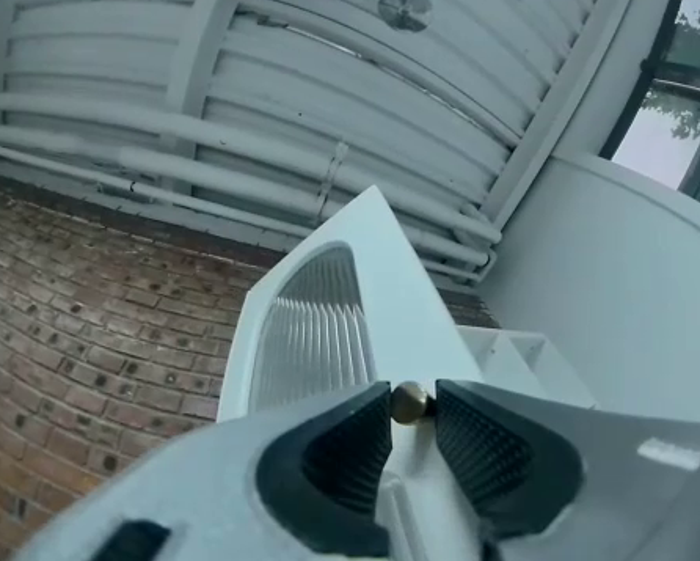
the surface at (214, 203) further from lens than the surface at (482, 145)
Write 1 for yes and 0 for no.
0
Do you think the surface at (357, 115) or the surface at (214, 293) is closer to the camera? Tell me briefly.
The surface at (214, 293) sits closer.
Tell me the distance from the viewpoint to the surface at (361, 134). Tell me briefly.
That's 113.5 cm.
Find the depth of the surface at (568, 153). Tell me briefly.
Roughly 88.6 cm.
how far between the surface at (214, 293) and the surface at (214, 203)
Tell me briefly.
Approximately 39.4 cm.
